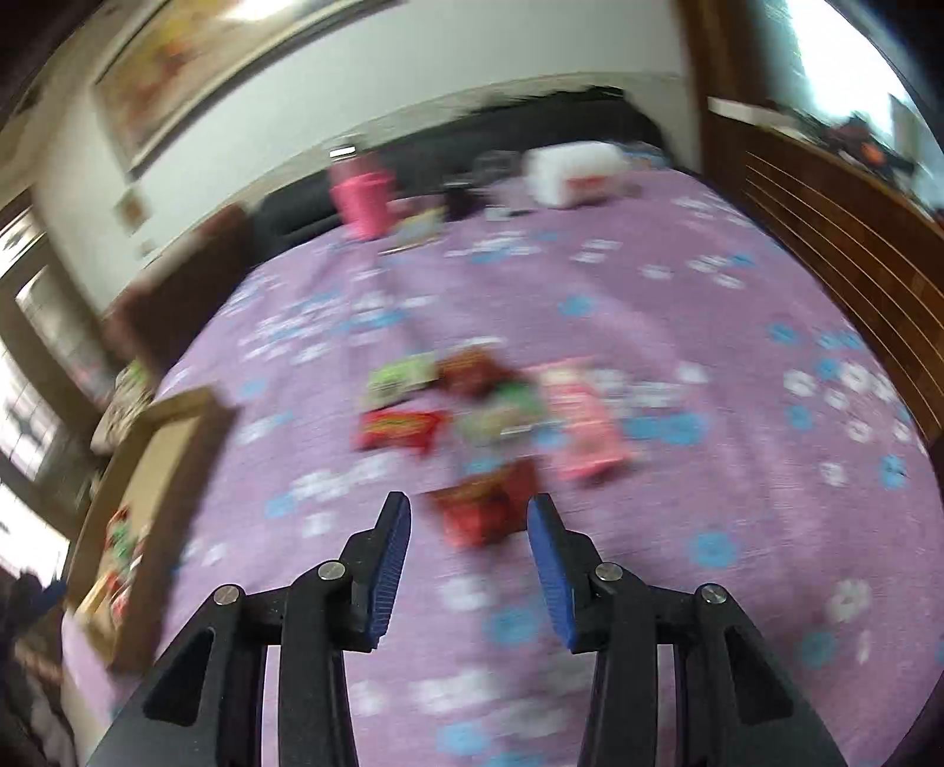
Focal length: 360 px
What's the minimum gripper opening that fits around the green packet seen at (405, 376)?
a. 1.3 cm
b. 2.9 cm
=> b
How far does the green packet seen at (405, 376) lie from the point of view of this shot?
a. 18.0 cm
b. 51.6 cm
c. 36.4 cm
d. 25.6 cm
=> d
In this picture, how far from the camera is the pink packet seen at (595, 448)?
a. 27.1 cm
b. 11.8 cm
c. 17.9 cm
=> c
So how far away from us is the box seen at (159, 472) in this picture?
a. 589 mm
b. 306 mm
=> b
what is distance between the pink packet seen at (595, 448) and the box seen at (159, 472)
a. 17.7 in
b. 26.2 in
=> a
